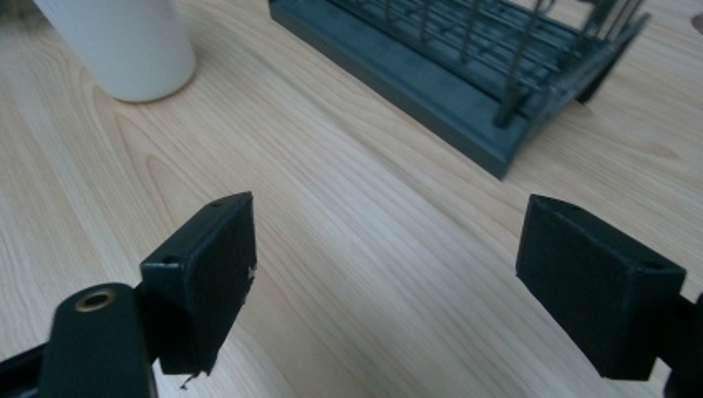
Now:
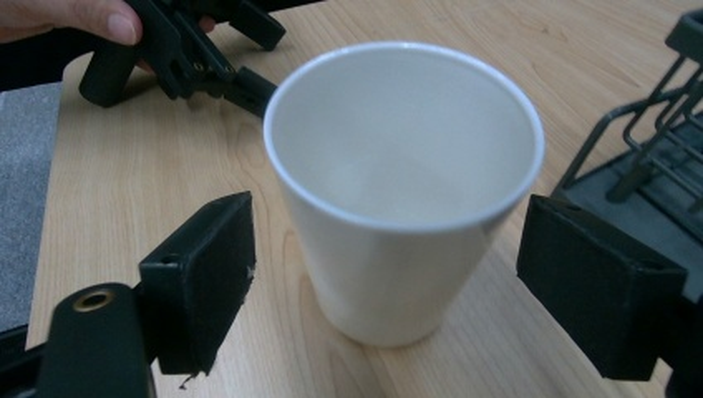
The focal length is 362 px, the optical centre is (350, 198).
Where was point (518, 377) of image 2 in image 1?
[237, 97]
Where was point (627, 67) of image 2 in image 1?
out of view
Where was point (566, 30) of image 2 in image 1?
out of view
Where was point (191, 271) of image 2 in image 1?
on the gripper
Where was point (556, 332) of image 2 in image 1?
[264, 74]
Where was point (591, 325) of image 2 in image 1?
on the gripper
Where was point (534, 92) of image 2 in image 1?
out of view
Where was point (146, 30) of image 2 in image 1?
out of view
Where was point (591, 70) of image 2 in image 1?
out of view
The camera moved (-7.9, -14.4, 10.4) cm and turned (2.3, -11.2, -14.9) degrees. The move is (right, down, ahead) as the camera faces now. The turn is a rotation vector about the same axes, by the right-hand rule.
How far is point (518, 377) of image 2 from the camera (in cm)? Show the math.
Match in image 1: (237, 97)
Lens distortion: small
Without the rotation = (237, 97) rotated by (-2.3, 11.2, 14.9) degrees = (337, 100)
Disparity in y = 100 − 377 = -277 px
Pixels from centre = 100 − 198 = -98 px
Depth = (focal length × move down − pixels from centre × move ahead) / disparity = (362 × (-14.4) − (-98) × 10.4) / (-277) = (-5212.8 − (-1019.2)) / (-277) = -4193.6 / (-277) = 15.1 cm
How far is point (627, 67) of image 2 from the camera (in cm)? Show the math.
Match in image 1: out of view, so can't triangulate
Estimated depth ≈ 28.3 cm
